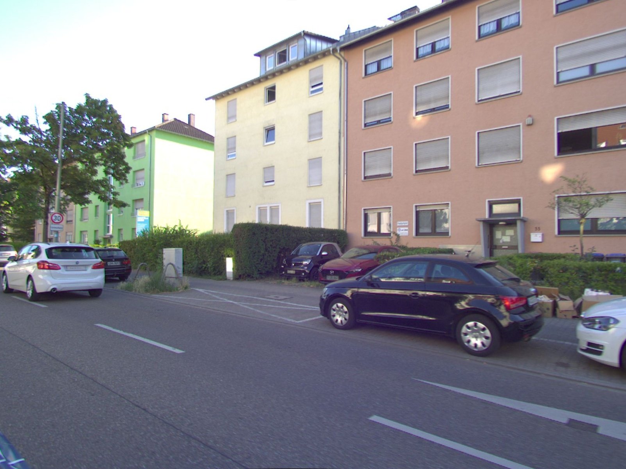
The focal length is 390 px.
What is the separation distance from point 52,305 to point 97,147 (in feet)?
49.0

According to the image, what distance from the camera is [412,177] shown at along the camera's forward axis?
19.2m

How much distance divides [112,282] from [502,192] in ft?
49.4

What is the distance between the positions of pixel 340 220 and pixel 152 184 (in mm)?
21038

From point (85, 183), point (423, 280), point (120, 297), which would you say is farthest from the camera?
point (85, 183)

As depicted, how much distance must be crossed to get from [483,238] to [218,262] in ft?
36.8

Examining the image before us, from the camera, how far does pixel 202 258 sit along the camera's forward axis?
57.2 feet

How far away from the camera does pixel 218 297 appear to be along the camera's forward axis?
1152 centimetres

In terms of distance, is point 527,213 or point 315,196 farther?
point 315,196

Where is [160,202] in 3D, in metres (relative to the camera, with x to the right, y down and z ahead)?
(-14.06, -2.89, 35.17)

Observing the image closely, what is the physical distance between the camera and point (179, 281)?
13.2 meters

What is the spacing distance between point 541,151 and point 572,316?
953 cm

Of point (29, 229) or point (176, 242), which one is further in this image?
point (29, 229)

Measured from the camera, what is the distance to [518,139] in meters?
16.5

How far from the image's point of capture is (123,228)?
125 ft

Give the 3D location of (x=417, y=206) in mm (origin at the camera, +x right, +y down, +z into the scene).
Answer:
(5031, -1329, 19141)

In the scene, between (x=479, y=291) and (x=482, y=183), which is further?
(x=482, y=183)

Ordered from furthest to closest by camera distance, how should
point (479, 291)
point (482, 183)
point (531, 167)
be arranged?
point (482, 183) > point (531, 167) > point (479, 291)

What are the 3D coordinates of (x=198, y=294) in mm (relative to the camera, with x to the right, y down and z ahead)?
(-3535, 1815, 11908)

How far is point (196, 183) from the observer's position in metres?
38.2

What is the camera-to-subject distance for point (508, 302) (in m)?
5.58

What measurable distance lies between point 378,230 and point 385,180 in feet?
8.35

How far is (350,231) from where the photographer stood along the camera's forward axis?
70.2 ft
